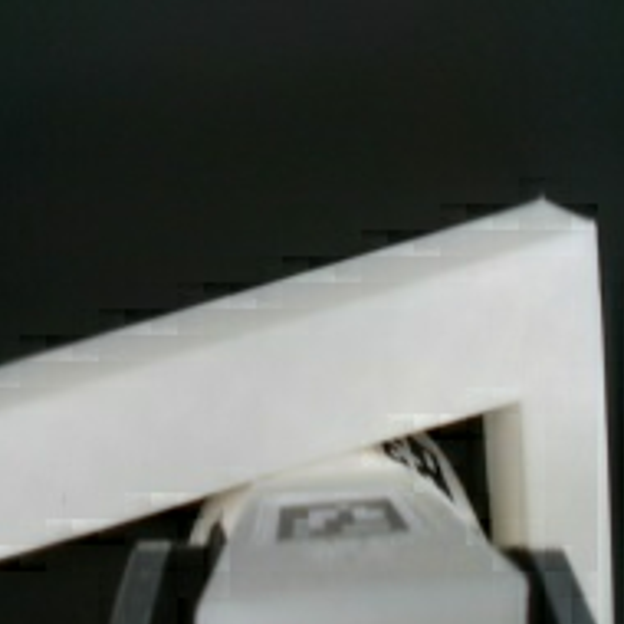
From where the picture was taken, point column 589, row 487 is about 127 millimeters away.
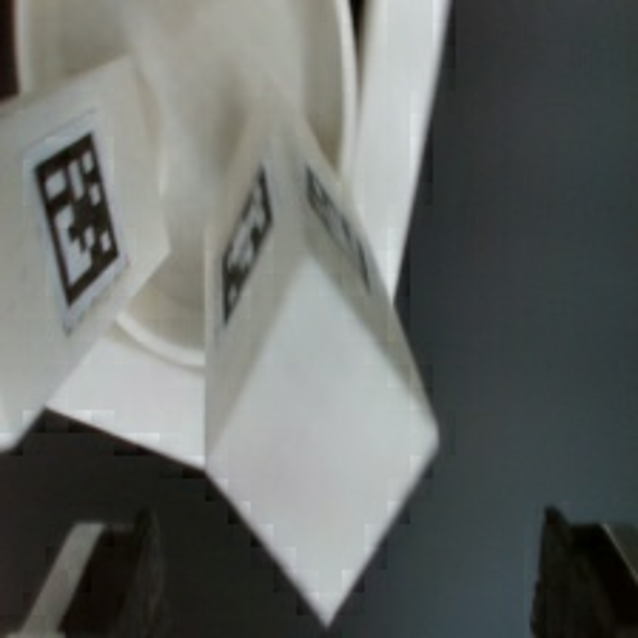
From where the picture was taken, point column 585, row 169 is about 177 millimeters away.
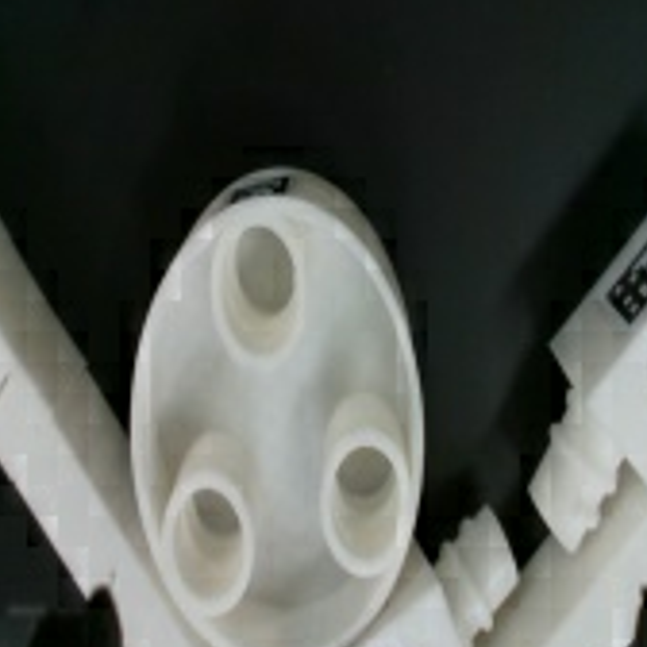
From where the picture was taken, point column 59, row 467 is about 213 millimeters away.
